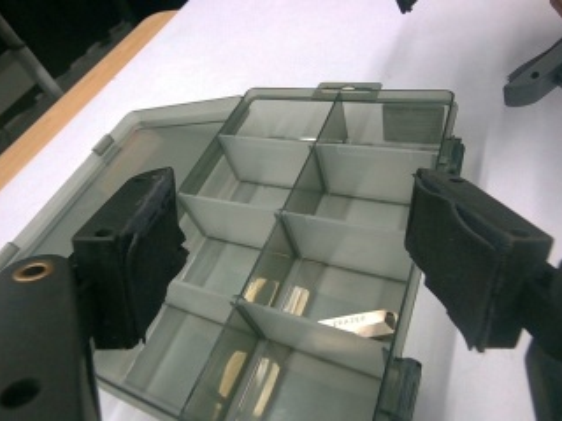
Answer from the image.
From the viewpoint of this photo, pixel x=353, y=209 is 22.8 centimeters away.
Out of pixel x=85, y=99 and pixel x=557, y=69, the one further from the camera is pixel x=85, y=99.
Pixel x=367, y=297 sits 19.1 centimeters from the camera.
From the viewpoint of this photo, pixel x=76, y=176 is 30.8 centimeters away.
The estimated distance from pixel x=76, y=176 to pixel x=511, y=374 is 31.7 centimeters.
